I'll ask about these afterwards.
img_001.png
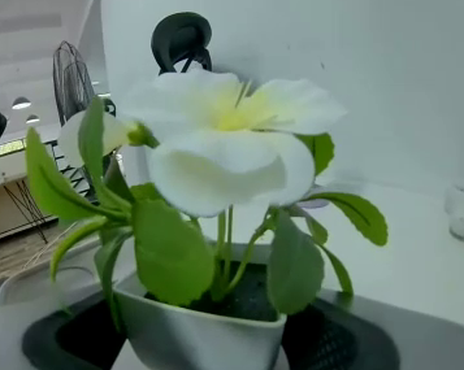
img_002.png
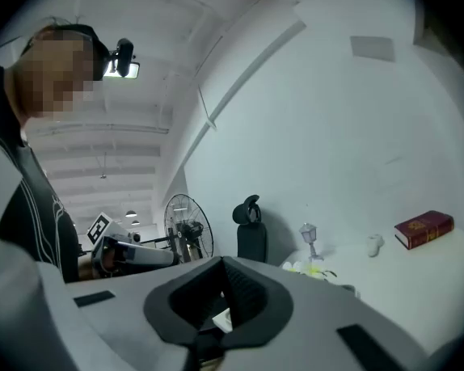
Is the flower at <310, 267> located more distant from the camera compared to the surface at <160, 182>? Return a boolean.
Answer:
false
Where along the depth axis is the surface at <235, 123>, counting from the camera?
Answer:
1.003 m
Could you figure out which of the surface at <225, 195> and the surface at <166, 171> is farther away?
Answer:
the surface at <166, 171>
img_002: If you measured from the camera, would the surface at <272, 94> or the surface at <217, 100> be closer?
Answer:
the surface at <272, 94>
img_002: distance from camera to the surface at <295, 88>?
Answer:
0.598 m
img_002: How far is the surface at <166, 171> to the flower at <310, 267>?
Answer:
3.027 m
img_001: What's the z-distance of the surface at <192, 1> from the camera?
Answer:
0.519 m
